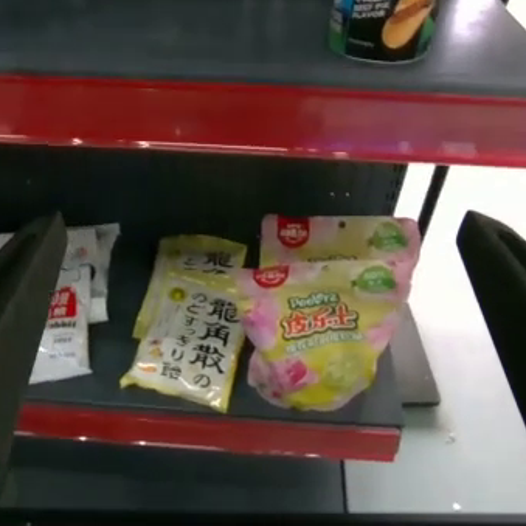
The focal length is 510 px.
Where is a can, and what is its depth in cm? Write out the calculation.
Location: (385, 0)
Endpoints: (332, 15), (435, 15)
Size in the image = 435 - 332 = 103 px
Physical size ≈ 5.8 cm
Depth = focal length * physical size / size in the image = 510 * 5.8 / 103 = 28.7 cm
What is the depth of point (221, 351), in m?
0.636
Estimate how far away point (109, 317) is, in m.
0.695
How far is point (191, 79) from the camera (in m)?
0.294
